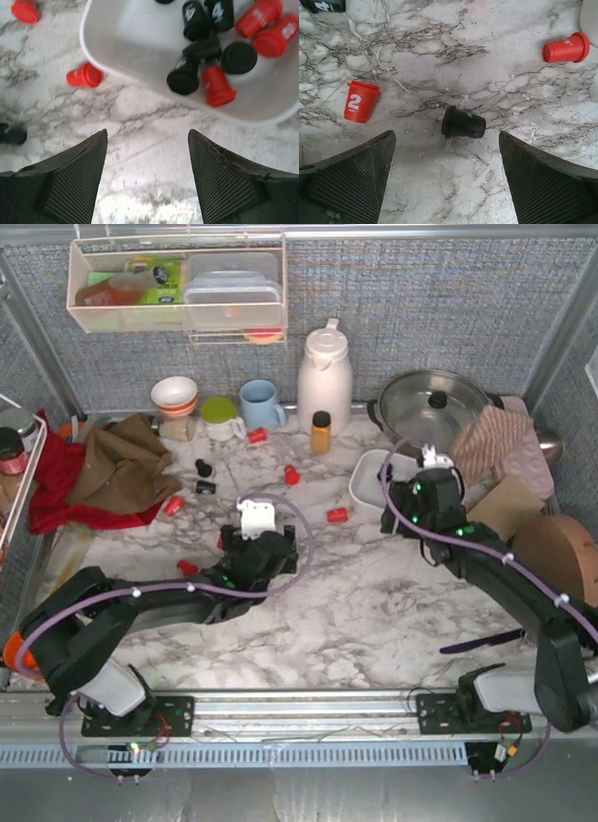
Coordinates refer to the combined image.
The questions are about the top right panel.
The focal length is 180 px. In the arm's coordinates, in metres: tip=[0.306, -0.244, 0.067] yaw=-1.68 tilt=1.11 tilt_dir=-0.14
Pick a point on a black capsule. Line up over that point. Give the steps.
Black capsule: at (462, 123)
Spot straight below the gripper: (440, 141)
Offset right in the image ≈ 0.023 m
Offset up in the image ≈ 0.016 m
Image right, in the arm's axes = (cos(yaw), sin(yaw)) = (cos(-1.68), sin(-1.68)) = (-0.109, -0.994)
Image up, in the arm's axes = (-sin(yaw), cos(yaw)) = (0.994, -0.109)
Move = offset right × image right + offset up × image up = 0.023 × (-0.109, -0.994) + 0.016 × (0.994, -0.109) = (0.013, -0.025) m
Goal = tip + move = (0.306, -0.244) + (0.013, -0.025) = (0.319, -0.269) m
Distance to move = √(0.013² + (-0.025)²) = 0.028 m
Lined up before moving (within 0.02 m)? 0.028 ≥ 0.02, so no
